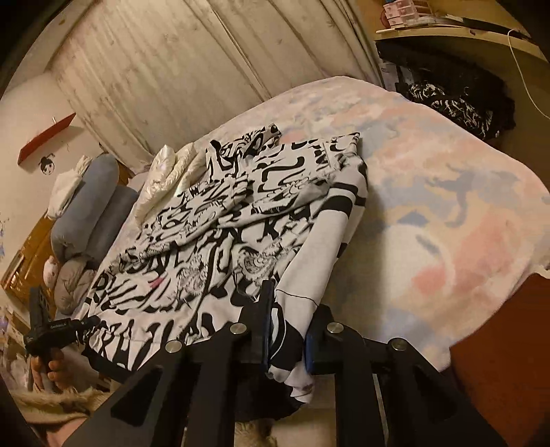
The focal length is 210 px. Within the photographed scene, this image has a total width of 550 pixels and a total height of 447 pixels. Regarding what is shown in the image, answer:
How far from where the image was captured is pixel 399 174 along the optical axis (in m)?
0.372

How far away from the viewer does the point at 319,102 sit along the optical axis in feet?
2.767

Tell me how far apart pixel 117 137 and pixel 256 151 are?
197.7cm

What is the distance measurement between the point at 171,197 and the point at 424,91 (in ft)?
4.296

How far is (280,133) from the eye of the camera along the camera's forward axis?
77.2 cm

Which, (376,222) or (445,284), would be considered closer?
(445,284)

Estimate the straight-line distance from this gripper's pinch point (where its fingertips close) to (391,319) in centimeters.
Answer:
18.1

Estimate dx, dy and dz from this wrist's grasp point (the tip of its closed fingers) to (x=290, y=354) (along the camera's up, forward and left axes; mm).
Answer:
(-12, -52, -3)

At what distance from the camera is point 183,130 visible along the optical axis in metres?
1.677

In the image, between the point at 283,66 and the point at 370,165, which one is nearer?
the point at 370,165

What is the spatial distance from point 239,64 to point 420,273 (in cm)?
188.2

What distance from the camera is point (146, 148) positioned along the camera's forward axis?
68.82 inches

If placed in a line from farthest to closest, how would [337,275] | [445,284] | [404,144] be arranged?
[404,144] > [337,275] > [445,284]

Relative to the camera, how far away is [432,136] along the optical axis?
394mm

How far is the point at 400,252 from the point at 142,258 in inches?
27.76

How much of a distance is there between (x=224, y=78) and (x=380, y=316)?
1.925 meters

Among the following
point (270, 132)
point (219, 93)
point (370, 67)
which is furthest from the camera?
point (219, 93)

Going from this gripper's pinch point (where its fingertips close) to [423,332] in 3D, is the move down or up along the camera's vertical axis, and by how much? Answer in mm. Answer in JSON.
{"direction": "down", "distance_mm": 79}

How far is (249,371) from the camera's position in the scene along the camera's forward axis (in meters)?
0.068

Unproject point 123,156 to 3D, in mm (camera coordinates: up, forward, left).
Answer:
(886, 1749, 1730)

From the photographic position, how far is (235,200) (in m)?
0.540

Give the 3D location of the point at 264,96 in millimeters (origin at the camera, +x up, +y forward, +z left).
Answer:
(1189, 1512, 129)

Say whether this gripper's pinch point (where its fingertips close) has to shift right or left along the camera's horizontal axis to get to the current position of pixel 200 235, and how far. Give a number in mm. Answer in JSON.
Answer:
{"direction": "left", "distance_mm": 205}

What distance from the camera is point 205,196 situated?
0.660 metres

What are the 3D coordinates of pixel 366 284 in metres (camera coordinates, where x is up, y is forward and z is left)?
(-0.066, 0.272, -0.119)

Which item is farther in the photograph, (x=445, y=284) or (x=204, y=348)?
(x=445, y=284)

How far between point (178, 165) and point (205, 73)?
1.201 m
